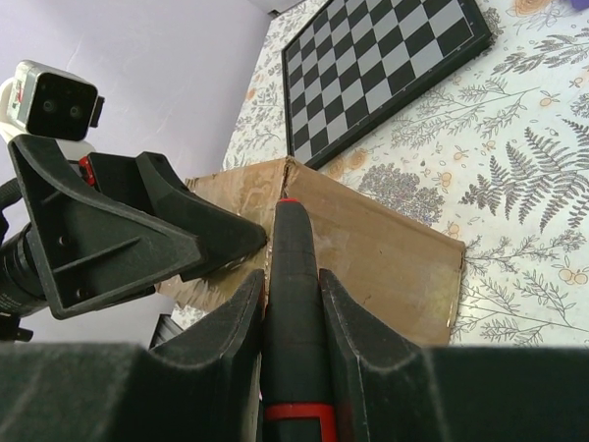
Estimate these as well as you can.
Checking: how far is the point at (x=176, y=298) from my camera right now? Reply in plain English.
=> Depth: 29.8 cm.
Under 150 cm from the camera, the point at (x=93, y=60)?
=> Yes
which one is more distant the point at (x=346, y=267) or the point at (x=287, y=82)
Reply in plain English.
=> The farther one is the point at (x=287, y=82).
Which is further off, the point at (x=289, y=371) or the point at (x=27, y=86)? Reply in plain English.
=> The point at (x=27, y=86) is the more distant one.
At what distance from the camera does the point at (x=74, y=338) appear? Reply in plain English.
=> Somewhere near 74.2 cm.
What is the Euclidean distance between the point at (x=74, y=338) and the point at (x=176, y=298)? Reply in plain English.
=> About 58.2 cm, straight-line.
